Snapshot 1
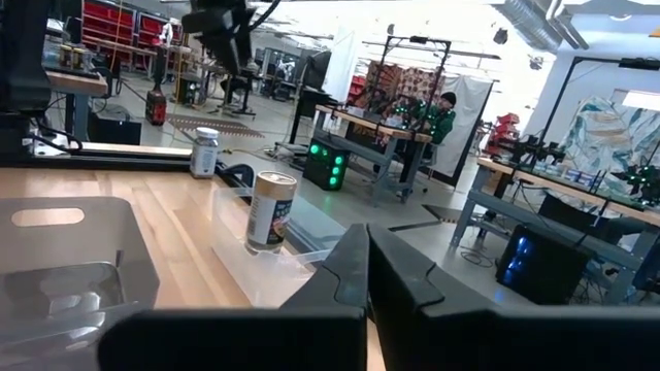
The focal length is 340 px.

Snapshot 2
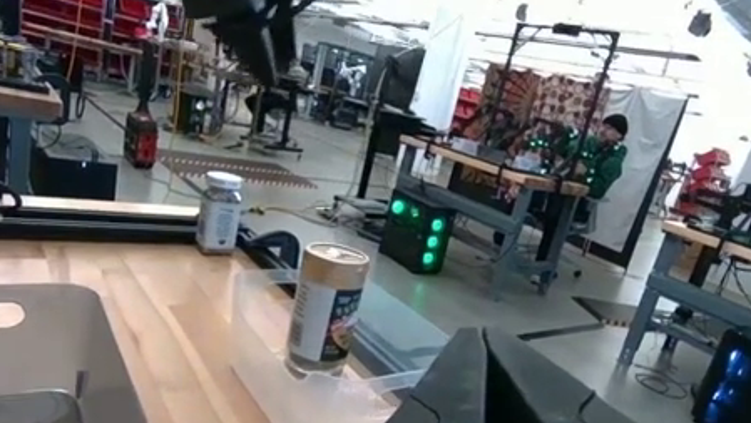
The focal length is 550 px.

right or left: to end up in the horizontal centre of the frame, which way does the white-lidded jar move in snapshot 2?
right
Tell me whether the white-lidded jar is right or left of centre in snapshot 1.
left
